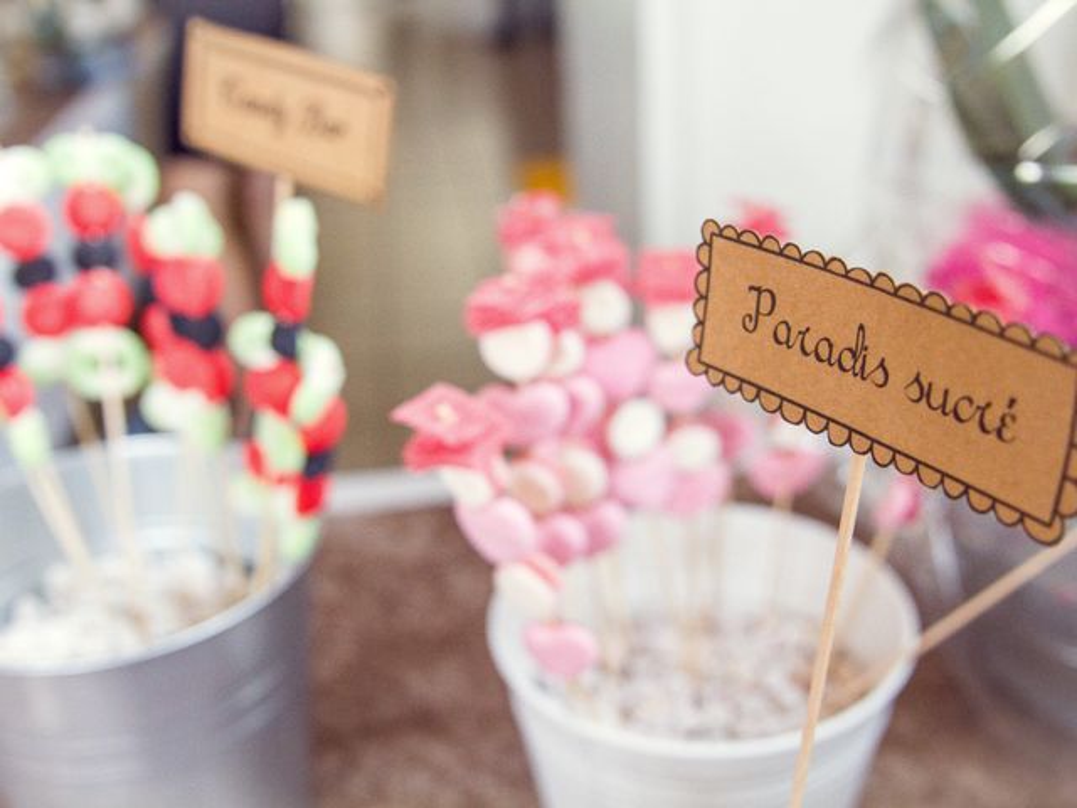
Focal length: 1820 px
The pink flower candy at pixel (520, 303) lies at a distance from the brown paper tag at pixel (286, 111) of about 0.140 m.
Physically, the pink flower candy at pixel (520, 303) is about 0.036 m in length.
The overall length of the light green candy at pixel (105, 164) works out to 0.044 m.
